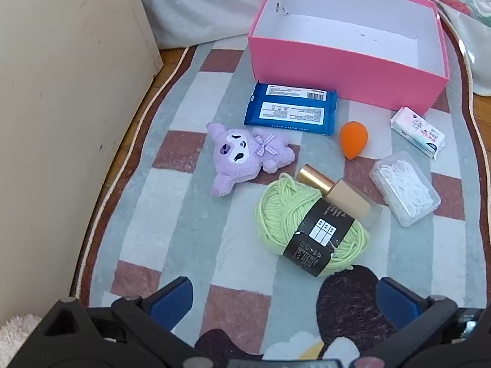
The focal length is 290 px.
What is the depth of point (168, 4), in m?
0.400
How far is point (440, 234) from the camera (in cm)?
34.8
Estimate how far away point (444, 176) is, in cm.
38.3
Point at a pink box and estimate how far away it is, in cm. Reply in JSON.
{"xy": [367, 42], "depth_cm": 46.1}
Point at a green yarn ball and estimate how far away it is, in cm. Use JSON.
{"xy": [286, 201], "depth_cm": 28.2}
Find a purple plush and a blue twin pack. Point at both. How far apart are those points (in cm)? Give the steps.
Purple plush: pixel (241, 151), depth ≈ 34.5 cm
Blue twin pack: pixel (274, 105), depth ≈ 40.1 cm
Gap across the image ≈ 8.8 cm
Depth gap = 40.1 - 34.5 = 5.6 cm
Distance = sqrt(gap across the image^2 + depth gap^2) = sqrt(8.8^2 + 5.6^2) = 10.4 cm
